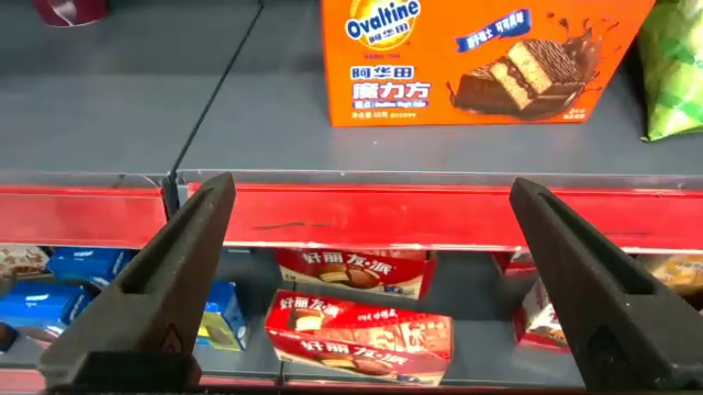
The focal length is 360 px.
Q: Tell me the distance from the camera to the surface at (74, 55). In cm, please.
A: 33.8 centimetres
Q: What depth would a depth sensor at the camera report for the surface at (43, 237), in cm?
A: 23.5 centimetres
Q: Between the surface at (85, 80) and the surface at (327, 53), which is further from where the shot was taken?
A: the surface at (85, 80)
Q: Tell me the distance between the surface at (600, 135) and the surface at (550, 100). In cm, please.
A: 4.3 centimetres
